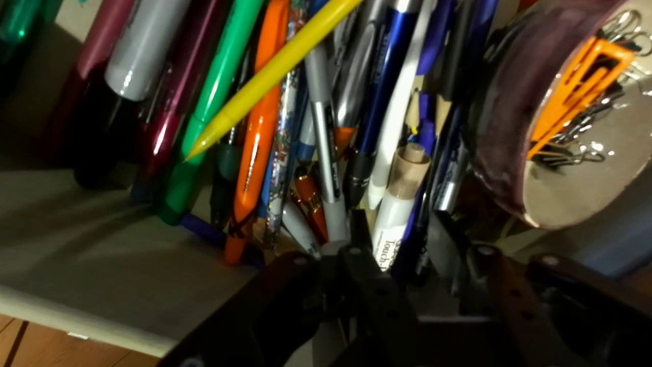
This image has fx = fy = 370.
Find the distance between the white pen located at (395,214) and the camera. In inches, please. Round it. Format: JSON -> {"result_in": 8}
Find the distance between the surface at (109,122) and the camera. In inches, please. Round it. Format: JSON -> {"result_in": 5}
Find the distance between the surface at (389,335) and the camera. In inches, please. Round it. Format: JSON -> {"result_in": 3}
Find the distance between the surface at (131,163) and the camera. In inches, please. Round it. Format: JSON -> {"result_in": 6}
Find the distance between the surface at (206,52) and the camera. In inches, please. Round it. Format: JSON -> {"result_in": 5}
Find the distance between the surface at (613,62) and the camera. In inches, please. Round it. Format: JSON -> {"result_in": 6}
